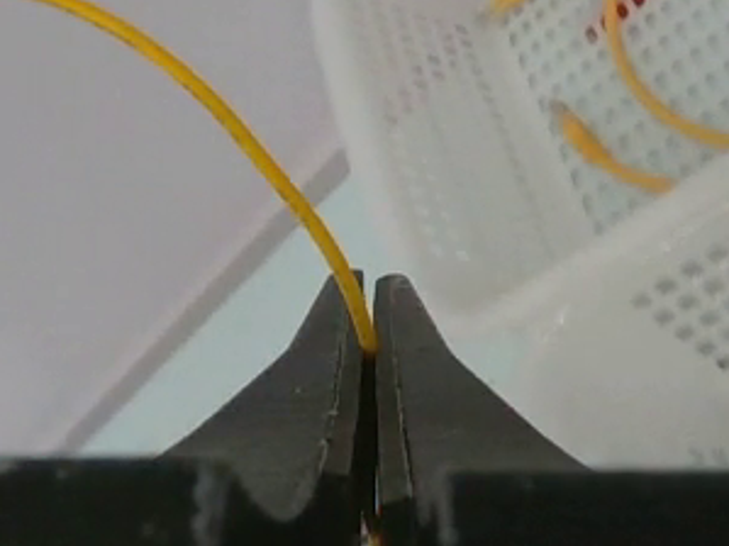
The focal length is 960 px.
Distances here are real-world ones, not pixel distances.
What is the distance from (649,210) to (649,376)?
0.238 feet

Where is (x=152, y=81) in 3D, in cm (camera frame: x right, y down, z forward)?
(-11.6, -10.5, 51.8)

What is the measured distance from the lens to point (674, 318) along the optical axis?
1.097 ft

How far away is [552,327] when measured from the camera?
328 millimetres

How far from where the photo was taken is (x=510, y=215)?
426 millimetres

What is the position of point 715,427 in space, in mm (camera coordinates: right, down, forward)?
(133, 58, 364)

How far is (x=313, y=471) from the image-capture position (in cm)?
7.6

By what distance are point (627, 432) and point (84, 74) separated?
1.086 ft

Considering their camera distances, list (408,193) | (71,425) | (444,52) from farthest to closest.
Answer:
(71,425), (444,52), (408,193)

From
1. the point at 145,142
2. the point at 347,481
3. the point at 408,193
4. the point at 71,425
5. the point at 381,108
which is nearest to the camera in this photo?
the point at 347,481

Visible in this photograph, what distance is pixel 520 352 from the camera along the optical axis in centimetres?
33.5

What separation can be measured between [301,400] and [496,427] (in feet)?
0.06

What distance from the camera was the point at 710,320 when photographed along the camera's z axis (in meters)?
0.34

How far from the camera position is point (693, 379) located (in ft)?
1.17

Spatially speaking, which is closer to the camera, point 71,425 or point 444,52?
point 444,52

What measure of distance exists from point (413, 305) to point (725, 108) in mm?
320

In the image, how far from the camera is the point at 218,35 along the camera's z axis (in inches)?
19.98

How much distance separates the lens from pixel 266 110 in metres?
0.56

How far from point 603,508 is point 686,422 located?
344mm

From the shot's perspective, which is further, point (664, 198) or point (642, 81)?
point (642, 81)

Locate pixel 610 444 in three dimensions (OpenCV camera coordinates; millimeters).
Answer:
(85, 59, 334)

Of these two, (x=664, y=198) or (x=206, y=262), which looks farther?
(x=206, y=262)

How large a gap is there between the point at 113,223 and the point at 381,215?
26.1 cm
